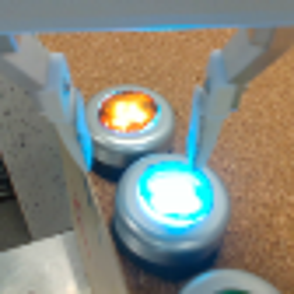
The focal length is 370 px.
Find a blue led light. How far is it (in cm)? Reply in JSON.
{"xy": [173, 194], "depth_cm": 20.6}
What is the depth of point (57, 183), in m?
1.416
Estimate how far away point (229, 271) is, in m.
0.186
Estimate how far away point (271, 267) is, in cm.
22.6
